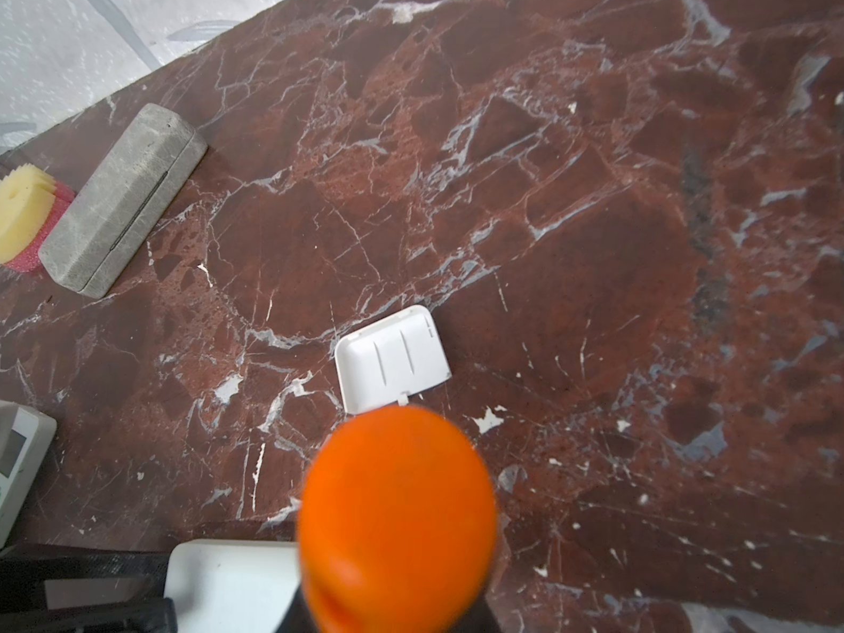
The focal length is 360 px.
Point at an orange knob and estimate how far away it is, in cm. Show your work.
Position in the image: (398, 511)
Edges: (297, 519), (496, 519)
Size in pixels = 496 - 297 = 199 px
Physical size ≈ 3.5 cm
Distance = focal length * physical size / size in pixels = 360 * 3.5 / 199 = 6.3 cm
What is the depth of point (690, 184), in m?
0.16
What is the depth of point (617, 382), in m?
0.15
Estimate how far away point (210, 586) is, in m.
0.17
